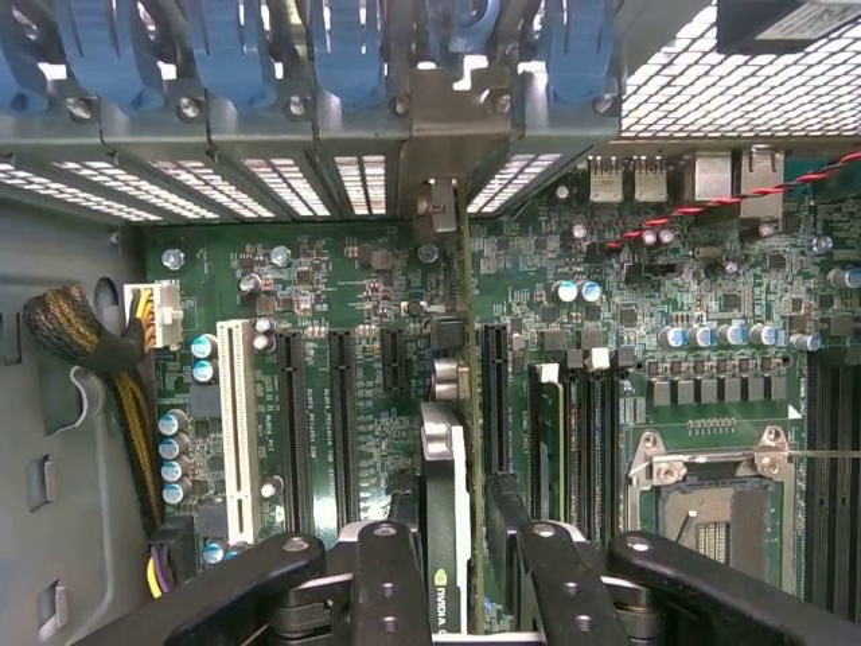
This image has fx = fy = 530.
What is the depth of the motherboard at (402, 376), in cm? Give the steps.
Real span ≈ 27.7 cm
Edges: (155, 372), (808, 385)
Apparent span = √((808 − 155)² + (385 − 372)²) = 653 px
Depth = focal length × real span / apparent span = 530 × 27.7 / 653 = 22.5 cm
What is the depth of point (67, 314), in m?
0.141
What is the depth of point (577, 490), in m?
0.223
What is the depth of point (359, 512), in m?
0.218
